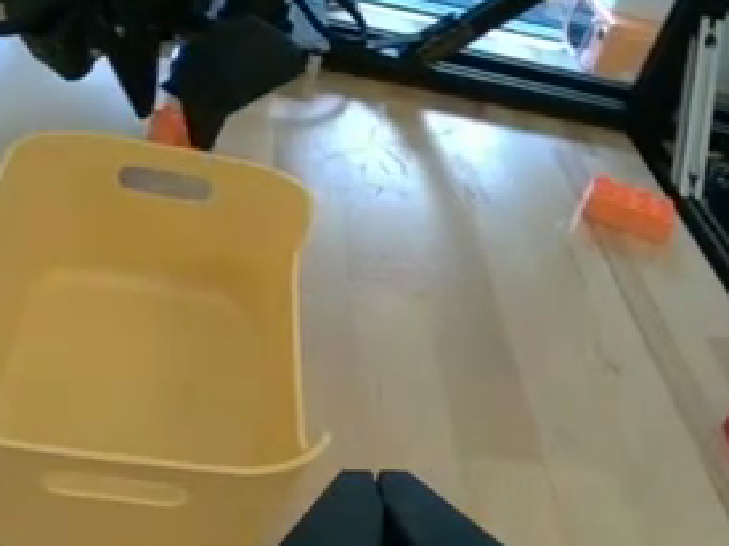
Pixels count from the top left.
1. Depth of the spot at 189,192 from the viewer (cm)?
That's 44.4 cm.
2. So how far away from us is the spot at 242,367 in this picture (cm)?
Depth: 43.1 cm.
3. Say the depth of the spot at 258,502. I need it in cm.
Roughly 29.3 cm from the viewpoint.
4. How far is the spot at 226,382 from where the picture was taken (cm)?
Estimated at 41.7 cm.
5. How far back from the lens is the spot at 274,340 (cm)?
Depth: 42.0 cm.
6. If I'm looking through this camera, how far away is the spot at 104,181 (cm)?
The spot at 104,181 sits about 43.2 cm away.
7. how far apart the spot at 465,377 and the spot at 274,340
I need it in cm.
That's roughly 11.9 cm.
